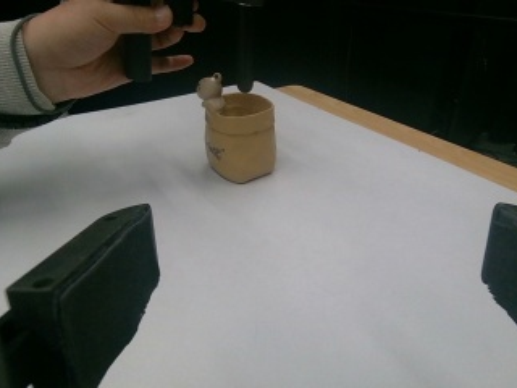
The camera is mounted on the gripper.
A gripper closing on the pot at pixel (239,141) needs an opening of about 2.8 inches.
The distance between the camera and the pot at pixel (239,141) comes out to 14.0 inches.
